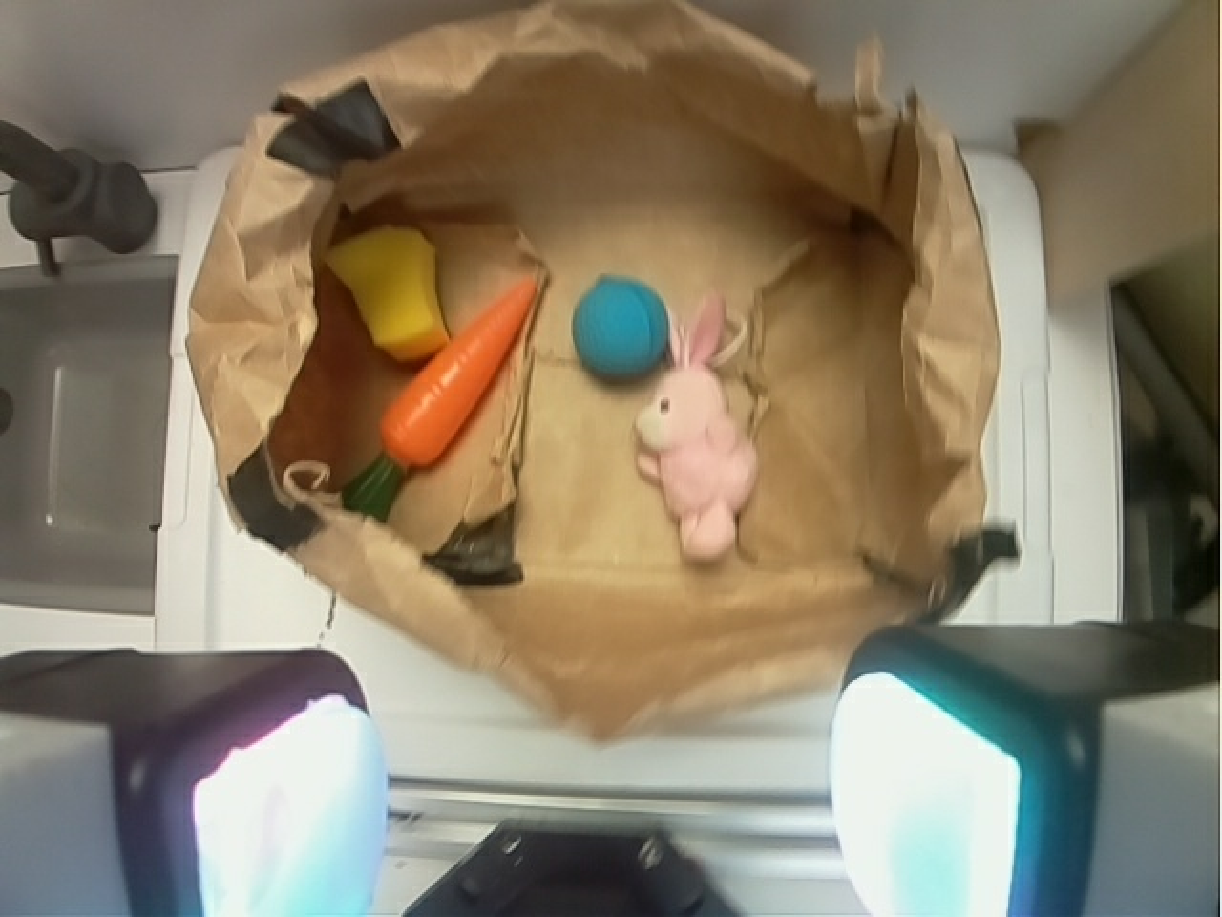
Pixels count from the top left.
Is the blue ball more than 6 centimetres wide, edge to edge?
No
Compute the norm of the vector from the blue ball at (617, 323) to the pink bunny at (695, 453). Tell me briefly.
Estimated: 6.1 centimetres.
